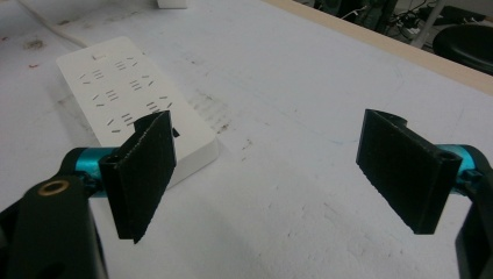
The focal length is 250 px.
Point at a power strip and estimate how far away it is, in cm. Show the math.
Location: (122, 88)
Edges: (99, 139), (170, 80)
Span in pixels = sqrt((170 - 99)^2 + (139 - 80)^2) = 92 px
True span ≈ 9.2 cm
Depth = focal length * true span / span in pixels = 250 * 9.2 / 92 = 25.0 cm
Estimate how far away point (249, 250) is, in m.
0.193
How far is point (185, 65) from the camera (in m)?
0.336
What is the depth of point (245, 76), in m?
0.324
